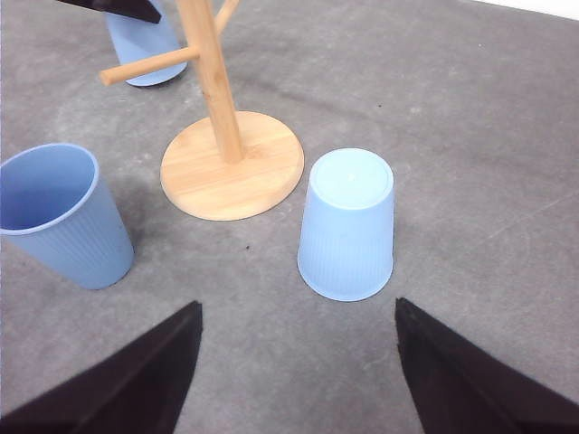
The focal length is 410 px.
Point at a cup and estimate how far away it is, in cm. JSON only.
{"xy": [73, 234], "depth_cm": 28.9}
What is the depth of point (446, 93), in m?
0.494
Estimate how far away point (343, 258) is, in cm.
29.9
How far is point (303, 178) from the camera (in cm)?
42.5
